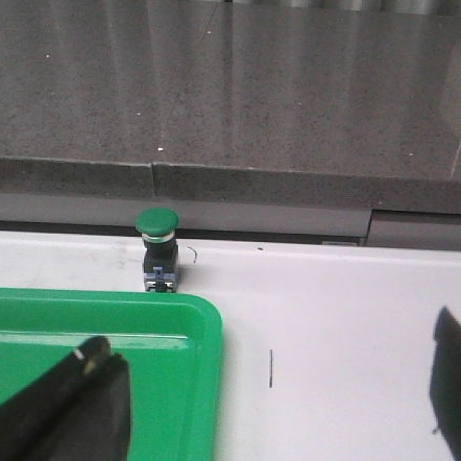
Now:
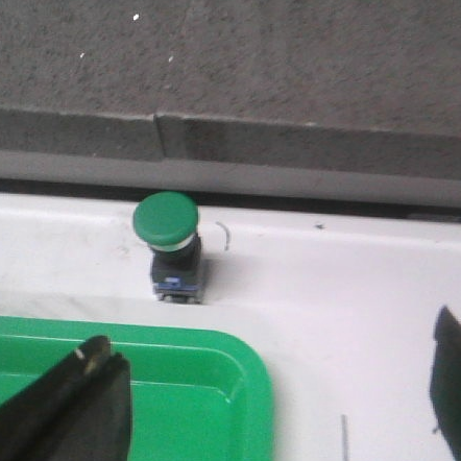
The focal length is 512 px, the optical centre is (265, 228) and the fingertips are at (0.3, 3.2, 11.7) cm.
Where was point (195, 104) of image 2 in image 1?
[178, 158]
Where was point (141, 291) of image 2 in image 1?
[133, 288]
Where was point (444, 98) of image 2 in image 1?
[334, 156]
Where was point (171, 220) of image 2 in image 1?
[160, 221]
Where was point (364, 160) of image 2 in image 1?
[285, 193]
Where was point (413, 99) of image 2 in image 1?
[316, 156]
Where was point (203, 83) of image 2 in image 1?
[183, 148]
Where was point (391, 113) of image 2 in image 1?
[302, 163]
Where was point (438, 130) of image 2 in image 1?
[329, 171]
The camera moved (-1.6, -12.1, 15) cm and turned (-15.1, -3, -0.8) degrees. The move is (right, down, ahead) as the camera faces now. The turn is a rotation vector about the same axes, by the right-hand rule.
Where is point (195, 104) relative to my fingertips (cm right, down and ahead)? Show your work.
In image 1: (178, 158)
Lens distortion: small
Without the rotation = (178, 158) rotated by (15.1, 3, 0.8) degrees = (202, 12)
Disparity in y = 12 - 104 = -92 px
Pixels from centre = 12 - 228 = -216 px
Depth = (focal length * move down - pixels from centre * move ahead) / disparity = (512 * (-12.1) - (-216) * 15) / (-92) = (-6195.2 - (-3240)) / (-92) = -2955.2 / (-92) = 32.1 cm
Right of the camera = (x - centre x) * depth / focal length = (195 - 265) * 32.1 / 512 = -4.4 cm
Down from the camera = (y - centre y) * depth / focal length = (104 - 228) * 32.1 / 512 = -7.8 cm
From the fingertips = (right, down, depth) - fingertips = (-4.4, -7.8, 32.1) - (0.3, 3.2, 11.7) = (-4.7, -11.0, 20.4) cm
Between the fingers? no
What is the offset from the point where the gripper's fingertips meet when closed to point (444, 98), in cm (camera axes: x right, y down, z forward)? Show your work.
In image 1: (334, 156)
Lens distortion: small
Without the rotation = (334, 156) rotated by (15.1, 3, 0.8) degrees = (370, 9)
Disparity in y = 9 - 98 = -89 px
Pixels from centre = 9 - 228 = -219 px
Depth = (focal length * move down - pixels from centre * move ahead) / disparity = (512 * (-12.1) - (-219) * 15) / (-89) = (-6195.2 - (-3285)) / (-89) = -2910.2 / (-89) = 32.7 cm
Right of the camera = (x - centre x) * depth / focal length = (444 - 265) * 32.7 / 512 = 11.4 cm
Down from the camera = (y - centre y) * depth / focal length = (98 - 228) * 32.7 / 512 = -8.3 cm
From the fingertips = (right, down, depth) - fingertips = (11.4, -8.3, 32.7) - (0.3, 3.2, 11.7) = (11.1, -11.5, 21.0) cm
Between the fingers? no
